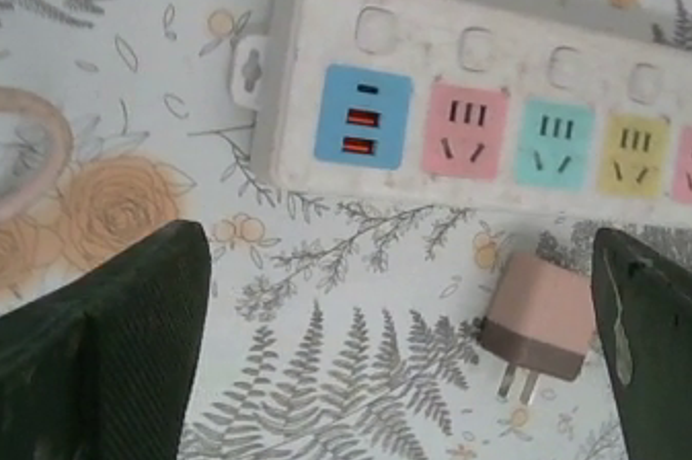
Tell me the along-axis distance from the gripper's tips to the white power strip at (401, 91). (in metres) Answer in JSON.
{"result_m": 0.119}

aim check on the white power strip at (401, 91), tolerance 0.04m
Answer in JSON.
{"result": false}

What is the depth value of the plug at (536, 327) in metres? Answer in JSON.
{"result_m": 0.332}

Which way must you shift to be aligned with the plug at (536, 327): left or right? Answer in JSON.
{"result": "right"}

